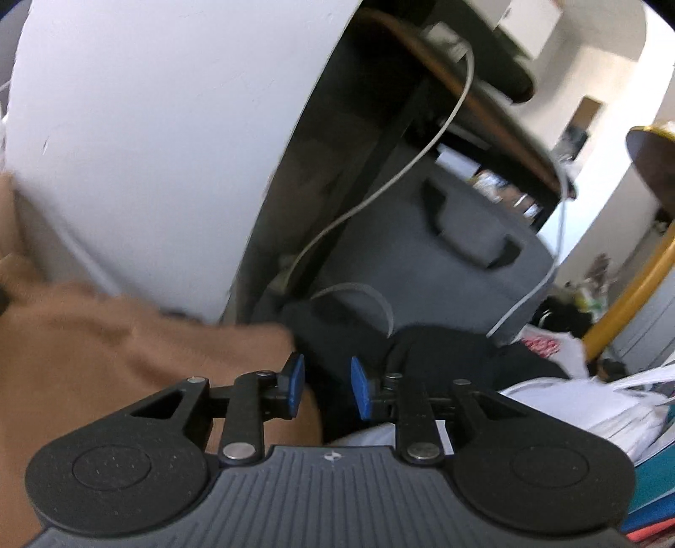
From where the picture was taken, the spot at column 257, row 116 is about 17.1cm away.
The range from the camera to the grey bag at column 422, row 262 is 43.8cm.
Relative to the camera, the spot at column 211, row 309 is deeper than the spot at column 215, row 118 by 9.8cm.
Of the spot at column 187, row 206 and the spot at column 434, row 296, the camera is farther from the spot at column 434, row 296.
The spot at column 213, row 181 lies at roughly 19.3cm from the camera.
